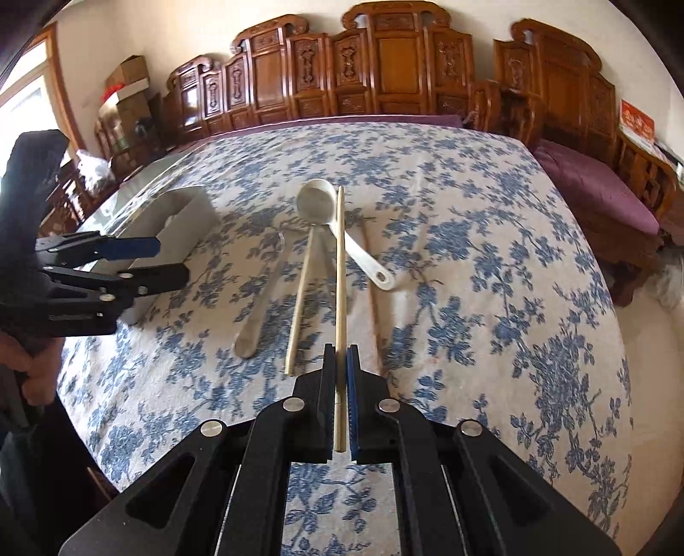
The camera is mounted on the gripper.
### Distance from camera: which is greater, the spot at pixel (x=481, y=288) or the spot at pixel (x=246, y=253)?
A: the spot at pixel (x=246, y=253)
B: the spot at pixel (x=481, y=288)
A

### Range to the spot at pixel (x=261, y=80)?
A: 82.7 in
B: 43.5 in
B

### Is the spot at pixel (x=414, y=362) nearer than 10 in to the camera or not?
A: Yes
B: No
A

